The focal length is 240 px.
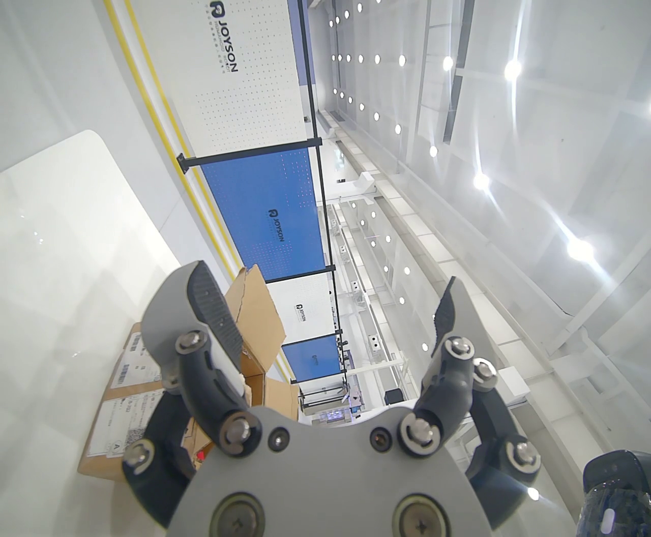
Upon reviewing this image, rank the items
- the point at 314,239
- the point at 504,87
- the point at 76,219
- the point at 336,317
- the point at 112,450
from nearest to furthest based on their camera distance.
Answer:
the point at 112,450 < the point at 76,219 < the point at 314,239 < the point at 336,317 < the point at 504,87

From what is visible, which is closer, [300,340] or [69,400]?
[69,400]

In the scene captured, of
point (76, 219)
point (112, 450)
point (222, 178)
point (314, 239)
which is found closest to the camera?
point (112, 450)

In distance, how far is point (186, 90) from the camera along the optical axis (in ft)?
5.584

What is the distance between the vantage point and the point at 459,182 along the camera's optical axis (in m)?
8.671

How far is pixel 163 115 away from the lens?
1.730 m

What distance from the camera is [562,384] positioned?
6161mm

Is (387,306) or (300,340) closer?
(300,340)

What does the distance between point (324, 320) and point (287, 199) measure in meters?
1.981

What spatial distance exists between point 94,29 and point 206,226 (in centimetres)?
141.5

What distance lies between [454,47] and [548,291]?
805.6 centimetres

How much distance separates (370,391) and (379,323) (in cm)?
264.8

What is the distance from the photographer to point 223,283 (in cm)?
246.0

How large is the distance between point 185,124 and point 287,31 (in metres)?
1.012

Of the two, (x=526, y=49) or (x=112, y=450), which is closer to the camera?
(x=112, y=450)

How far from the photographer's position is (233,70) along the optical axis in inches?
65.52

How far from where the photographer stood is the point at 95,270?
1.232 ft

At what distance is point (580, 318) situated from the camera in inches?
239.83

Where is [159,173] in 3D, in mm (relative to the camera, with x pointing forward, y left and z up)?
(1640, 1210, 665)

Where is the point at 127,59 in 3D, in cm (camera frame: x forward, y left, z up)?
(139.4, 129.7, 131.5)

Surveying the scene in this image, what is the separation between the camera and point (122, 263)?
0.436 metres

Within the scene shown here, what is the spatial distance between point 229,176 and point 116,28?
1124mm

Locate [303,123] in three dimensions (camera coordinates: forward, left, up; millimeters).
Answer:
(1949, 238, 1182)
